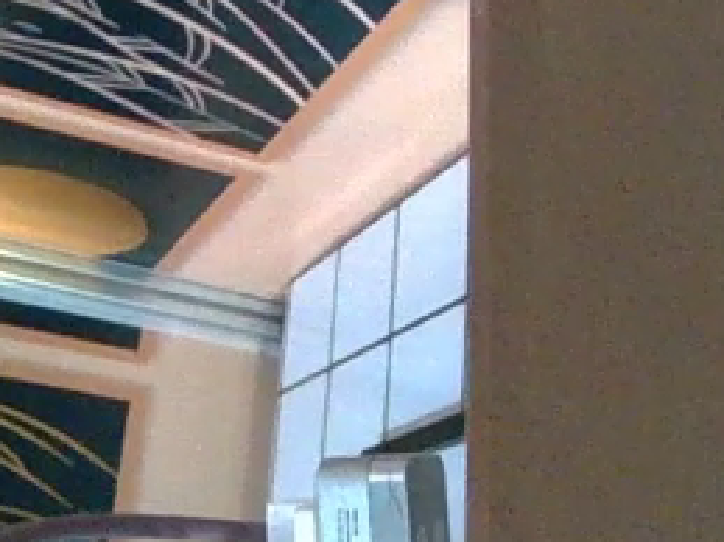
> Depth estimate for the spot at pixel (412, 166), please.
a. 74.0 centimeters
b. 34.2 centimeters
a
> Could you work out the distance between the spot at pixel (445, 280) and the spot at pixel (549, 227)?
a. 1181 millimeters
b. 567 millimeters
b
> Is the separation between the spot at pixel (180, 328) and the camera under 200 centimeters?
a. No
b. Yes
b
